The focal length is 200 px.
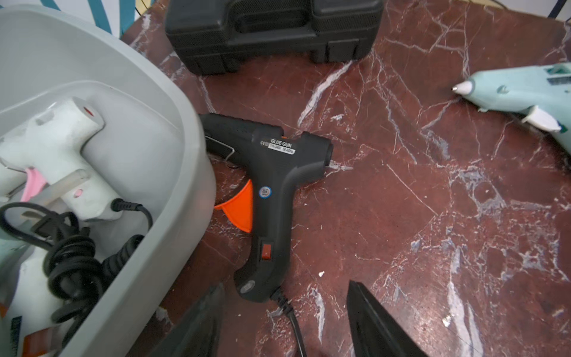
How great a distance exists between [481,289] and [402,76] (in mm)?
211

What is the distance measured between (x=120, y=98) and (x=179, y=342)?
0.949 feet

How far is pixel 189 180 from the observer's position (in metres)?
0.117

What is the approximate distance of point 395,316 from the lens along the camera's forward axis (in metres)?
0.162

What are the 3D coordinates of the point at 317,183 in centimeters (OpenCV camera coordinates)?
(3.4, 0.6, 20.4)

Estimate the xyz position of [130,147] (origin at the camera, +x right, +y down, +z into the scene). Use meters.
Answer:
(-0.177, -0.032, 0.229)

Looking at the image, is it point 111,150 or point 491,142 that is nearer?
point 491,142

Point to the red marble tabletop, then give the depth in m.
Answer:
[432, 216], 0.183 m

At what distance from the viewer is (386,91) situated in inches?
9.10

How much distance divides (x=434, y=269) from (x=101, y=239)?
312 millimetres

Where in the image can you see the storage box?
(173,161)

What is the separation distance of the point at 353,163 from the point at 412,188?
0.195ft

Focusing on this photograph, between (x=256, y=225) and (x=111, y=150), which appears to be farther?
(x=111, y=150)

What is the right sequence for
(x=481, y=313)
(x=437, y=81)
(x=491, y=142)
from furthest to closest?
(x=437, y=81) > (x=491, y=142) > (x=481, y=313)

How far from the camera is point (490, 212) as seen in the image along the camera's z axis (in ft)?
0.588

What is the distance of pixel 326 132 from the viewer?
0.727ft

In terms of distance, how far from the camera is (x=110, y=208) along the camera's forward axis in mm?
192

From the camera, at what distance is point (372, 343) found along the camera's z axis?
71 mm

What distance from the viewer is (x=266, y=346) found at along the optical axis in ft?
0.537
